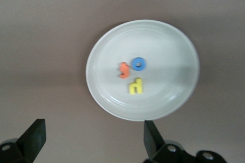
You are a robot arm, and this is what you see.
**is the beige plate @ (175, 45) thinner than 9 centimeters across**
No

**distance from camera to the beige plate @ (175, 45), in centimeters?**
Depth: 29.0 centimeters.

